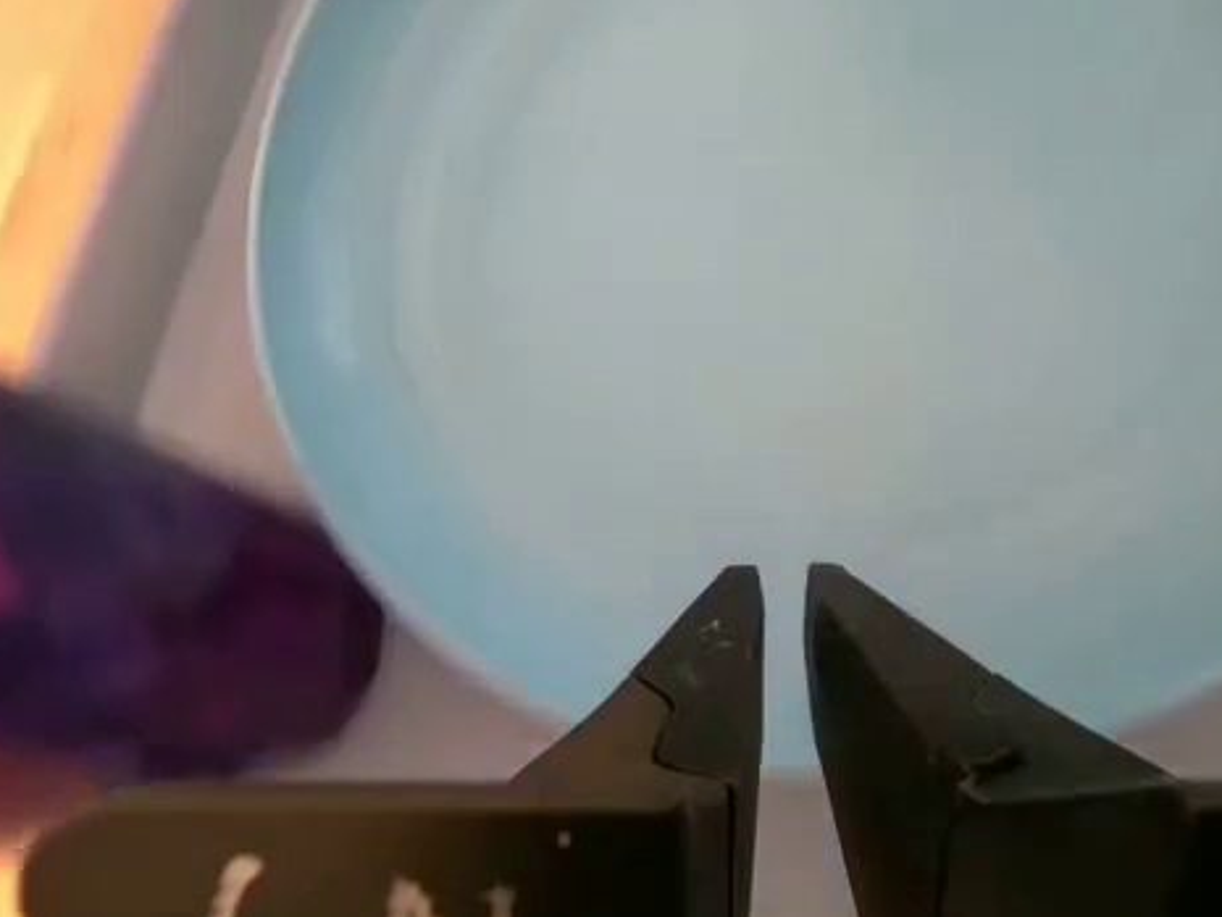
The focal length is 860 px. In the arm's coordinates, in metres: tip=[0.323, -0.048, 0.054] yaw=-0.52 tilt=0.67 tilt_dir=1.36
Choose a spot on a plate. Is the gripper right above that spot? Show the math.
Plate: at (992, 292)
Going straight down, the gripper lands at: (823, 646)
Offset right in the image ~ 0.036 m
Offset up in the image ~ 0.068 m
Image right, in the arm's axes = (cos(yaw), sin(yaw)) = (cos(-0.52), sin(-0.52)) = (0.868, -0.497)
Image up, in the arm's axes = (-sin(yaw), cos(yaw)) = (0.497, 0.868)
Move = offset right * image right + offset up * image up = 0.036 * (0.868, -0.497) + 0.068 * (0.497, 0.868) = (0.065, 0.041) m
Goal = tip + move = (0.323, -0.048) + (0.065, 0.041) = (0.388, -0.007) m
Length of the move = sqrt(0.065**2 + 0.041**2) = 0.077 m
Lined up (within 0.02 m)? 0.077 >= 0.02, so no
